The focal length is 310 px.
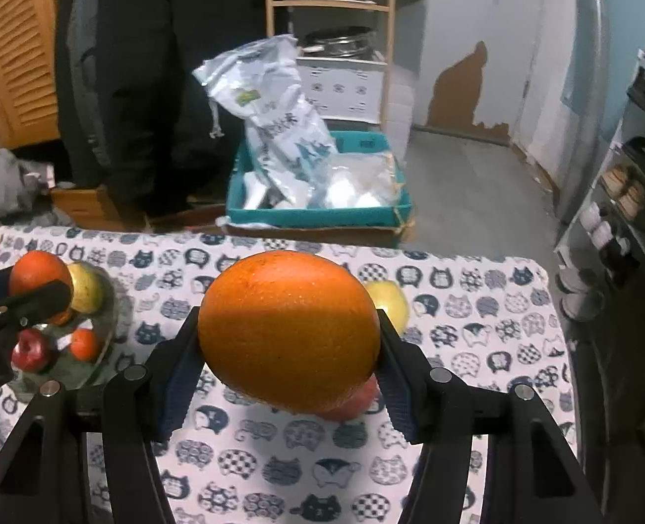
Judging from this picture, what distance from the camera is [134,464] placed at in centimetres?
4.2

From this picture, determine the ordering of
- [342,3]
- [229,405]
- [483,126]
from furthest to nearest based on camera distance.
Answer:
[483,126]
[342,3]
[229,405]

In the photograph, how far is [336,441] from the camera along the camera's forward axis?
302 mm

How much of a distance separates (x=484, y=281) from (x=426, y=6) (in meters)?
0.907

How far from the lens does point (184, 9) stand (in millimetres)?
395

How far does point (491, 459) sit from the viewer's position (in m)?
0.061

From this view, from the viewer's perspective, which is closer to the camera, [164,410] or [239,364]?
[164,410]

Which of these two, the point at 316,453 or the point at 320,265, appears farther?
the point at 316,453

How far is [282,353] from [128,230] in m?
1.031

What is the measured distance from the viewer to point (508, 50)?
1.108 m

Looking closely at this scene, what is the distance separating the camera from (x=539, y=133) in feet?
4.235

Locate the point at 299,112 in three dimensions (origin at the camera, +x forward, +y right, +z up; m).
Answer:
(0.609, -0.045, 0.325)

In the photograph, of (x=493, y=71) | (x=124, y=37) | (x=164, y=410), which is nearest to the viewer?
(x=164, y=410)

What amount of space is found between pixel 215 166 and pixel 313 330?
679 millimetres

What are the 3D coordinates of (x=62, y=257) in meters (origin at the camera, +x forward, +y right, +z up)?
(0.418, -0.478, -0.002)

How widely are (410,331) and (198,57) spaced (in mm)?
619

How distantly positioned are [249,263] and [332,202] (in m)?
0.494

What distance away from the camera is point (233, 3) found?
1.576ft

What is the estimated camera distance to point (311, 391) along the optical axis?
0.086 meters

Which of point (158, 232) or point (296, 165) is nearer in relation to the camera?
point (296, 165)

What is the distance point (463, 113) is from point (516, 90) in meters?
0.381

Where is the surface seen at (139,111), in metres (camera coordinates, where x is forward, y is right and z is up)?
(0.478, -0.361, 0.300)

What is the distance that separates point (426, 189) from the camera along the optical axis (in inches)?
47.30
